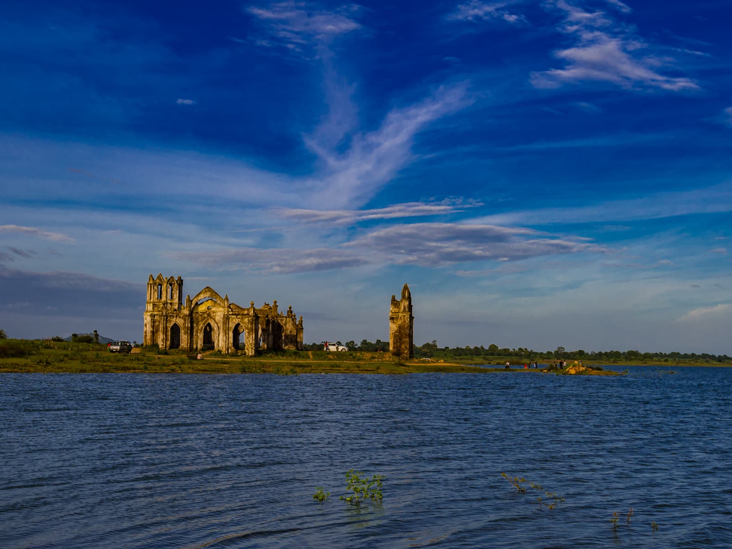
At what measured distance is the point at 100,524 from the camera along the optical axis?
1522 cm

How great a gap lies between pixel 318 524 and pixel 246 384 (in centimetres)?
5265

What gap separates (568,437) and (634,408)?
25585mm

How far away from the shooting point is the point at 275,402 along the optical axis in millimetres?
48181

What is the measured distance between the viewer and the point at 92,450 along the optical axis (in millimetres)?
25180

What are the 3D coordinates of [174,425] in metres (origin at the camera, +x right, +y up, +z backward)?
(-10.20, -8.06, -33.74)

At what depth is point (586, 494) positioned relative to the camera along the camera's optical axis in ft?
67.2

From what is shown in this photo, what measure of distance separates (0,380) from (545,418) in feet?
159

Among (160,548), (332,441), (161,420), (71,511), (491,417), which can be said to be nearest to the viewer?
(160,548)

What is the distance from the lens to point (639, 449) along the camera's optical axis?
1225 inches

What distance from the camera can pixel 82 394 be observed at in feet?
159

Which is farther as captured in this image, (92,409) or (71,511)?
(92,409)

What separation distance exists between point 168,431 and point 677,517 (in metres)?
22.8

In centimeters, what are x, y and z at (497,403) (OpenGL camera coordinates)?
(1133, -1116, -5614)

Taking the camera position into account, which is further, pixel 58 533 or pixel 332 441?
pixel 332 441

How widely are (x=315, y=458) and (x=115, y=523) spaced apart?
10.8 m

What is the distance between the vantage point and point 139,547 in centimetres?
1367

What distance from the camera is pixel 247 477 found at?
21.1 meters

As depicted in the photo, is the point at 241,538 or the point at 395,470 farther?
the point at 395,470

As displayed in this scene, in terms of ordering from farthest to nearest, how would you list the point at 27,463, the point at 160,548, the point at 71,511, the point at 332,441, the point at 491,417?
the point at 491,417 > the point at 332,441 > the point at 27,463 > the point at 71,511 > the point at 160,548

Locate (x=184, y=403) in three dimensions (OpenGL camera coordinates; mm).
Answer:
(-13269, -9407, -46197)

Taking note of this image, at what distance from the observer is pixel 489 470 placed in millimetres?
23996

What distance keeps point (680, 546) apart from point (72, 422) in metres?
28.4
